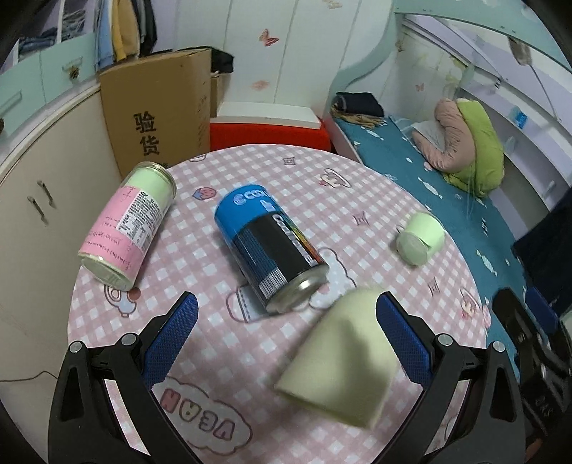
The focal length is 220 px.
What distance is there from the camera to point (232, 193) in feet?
0.674

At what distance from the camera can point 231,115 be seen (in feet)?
3.844

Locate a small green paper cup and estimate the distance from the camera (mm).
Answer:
(422, 238), 228 mm

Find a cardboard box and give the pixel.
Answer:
(157, 107)

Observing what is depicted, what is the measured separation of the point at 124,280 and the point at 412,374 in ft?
0.723

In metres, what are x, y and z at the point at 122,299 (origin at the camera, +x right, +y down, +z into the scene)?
(-0.170, 0.070, 0.176)

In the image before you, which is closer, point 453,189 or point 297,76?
point 453,189

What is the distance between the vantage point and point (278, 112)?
4.213 ft

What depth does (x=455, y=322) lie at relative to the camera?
213mm

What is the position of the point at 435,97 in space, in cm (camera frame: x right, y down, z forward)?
(130.1, -117.5, 131.5)

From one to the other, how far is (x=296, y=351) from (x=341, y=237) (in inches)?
6.00

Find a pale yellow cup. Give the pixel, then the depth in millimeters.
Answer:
(340,361), 115 millimeters

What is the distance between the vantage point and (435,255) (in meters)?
0.284

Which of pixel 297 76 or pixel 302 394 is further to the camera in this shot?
pixel 297 76

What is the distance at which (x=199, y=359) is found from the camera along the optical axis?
6.32 inches

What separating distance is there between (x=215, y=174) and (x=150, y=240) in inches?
6.10

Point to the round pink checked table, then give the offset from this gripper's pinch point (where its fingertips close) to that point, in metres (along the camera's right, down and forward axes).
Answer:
(200,357), offset (-0.075, 0.076, 0.032)

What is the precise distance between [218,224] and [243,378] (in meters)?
0.148

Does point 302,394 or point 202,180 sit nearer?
point 302,394

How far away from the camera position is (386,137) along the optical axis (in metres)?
1.253

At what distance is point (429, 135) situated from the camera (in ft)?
3.873
